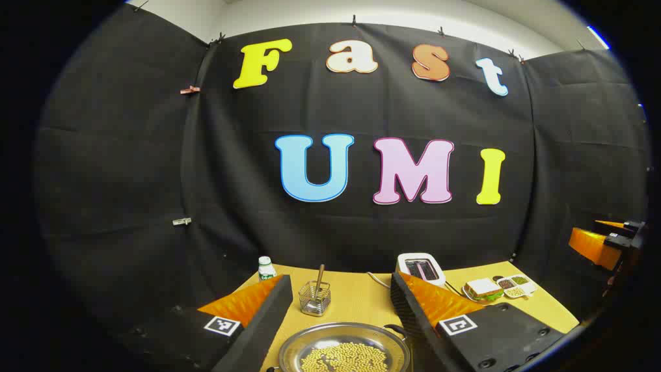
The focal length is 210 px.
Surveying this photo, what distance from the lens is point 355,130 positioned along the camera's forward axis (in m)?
0.822

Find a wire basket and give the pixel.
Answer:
(314,299)

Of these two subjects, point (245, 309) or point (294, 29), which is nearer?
point (245, 309)

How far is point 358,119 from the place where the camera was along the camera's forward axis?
816mm

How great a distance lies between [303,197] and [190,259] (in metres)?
0.704

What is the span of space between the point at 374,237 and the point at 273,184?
51.3 centimetres

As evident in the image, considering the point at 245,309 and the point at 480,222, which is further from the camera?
the point at 480,222

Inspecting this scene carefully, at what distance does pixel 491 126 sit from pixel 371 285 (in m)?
1.002

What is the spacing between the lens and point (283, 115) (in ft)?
2.715

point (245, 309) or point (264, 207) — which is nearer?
point (245, 309)

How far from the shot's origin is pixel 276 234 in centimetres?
90.4

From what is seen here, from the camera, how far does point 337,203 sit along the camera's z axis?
2.862 ft

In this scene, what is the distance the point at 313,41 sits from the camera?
0.787 meters

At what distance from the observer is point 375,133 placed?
819 mm

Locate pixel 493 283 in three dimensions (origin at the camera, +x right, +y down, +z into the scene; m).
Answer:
(0.578, 0.410, 0.496)

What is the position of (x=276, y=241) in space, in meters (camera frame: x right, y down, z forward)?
(-0.252, 0.291, 0.907)

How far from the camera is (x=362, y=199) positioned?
0.862m

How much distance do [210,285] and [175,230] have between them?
40.0 cm
